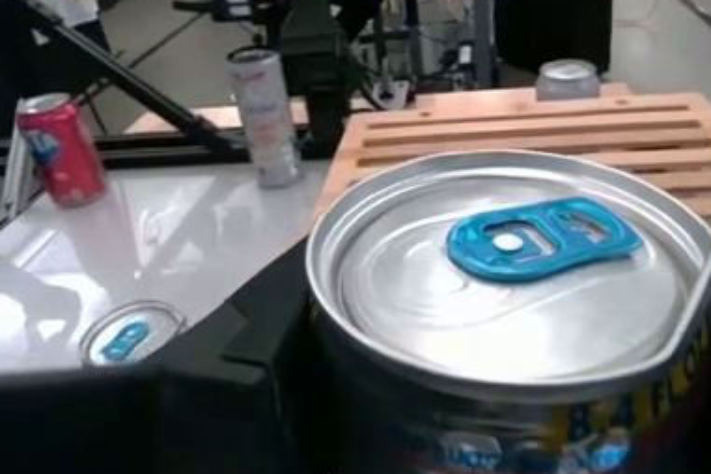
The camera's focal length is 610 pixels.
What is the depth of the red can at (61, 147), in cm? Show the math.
Actual span ≈ 11.9 cm
Edges: (39, 95), (85, 201)
Apparent span = √((85 - 39)² + (201 - 95)²) = 116 px
Depth = focal length × actual span / apparent span = 610 × 11.9 / 116 = 62.6 cm
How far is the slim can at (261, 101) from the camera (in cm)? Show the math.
Actual span ≈ 14.9 cm
Edges: (250, 47), (279, 185)
Apparent span = √((279 - 250)² + (185 - 47)²) = 141 px
Depth = focal length × actual span / apparent span = 610 × 14.9 / 141 = 64.5 cm
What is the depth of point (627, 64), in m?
2.250
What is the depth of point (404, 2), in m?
2.018
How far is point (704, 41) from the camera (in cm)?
238.7
